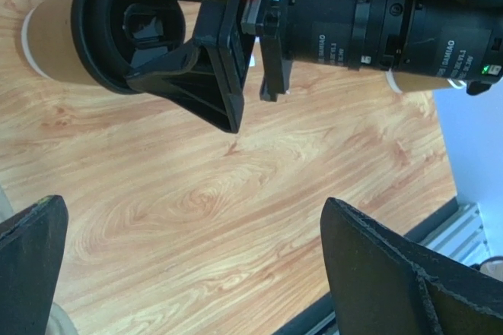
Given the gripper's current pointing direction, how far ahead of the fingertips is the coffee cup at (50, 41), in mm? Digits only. 200
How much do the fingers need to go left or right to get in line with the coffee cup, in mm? 104 left
